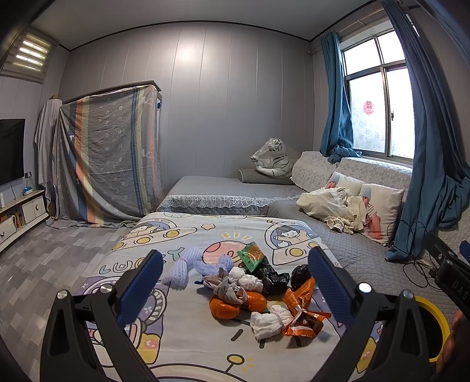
If you wanted to hide one of these under the other, which would go underneath, the green snack packet @ (x=250, y=255) or the plush tiger @ (x=271, y=159)? The green snack packet
Suppose the plush tiger @ (x=271, y=159) and the green snack packet @ (x=250, y=255) traded containers that were each made to measure. Which would end up not fitting, the green snack packet @ (x=250, y=255) or the plush tiger @ (x=271, y=159)? The plush tiger
A robot must accept the correct claim about distance to the camera. Which does it accept: the green snack packet @ (x=250, y=255) is nearer or the plush tiger @ (x=271, y=159) is nearer? The green snack packet is nearer
A list sorted from nearest to farthest from the camera puts the green snack packet @ (x=250, y=255) before the plush tiger @ (x=271, y=159). Is that order wrong or correct? Correct
If you cropped rows off the bottom of the photo one at a time, which of the plush tiger @ (x=271, y=159) or the green snack packet @ (x=250, y=255) would disappear first? The green snack packet
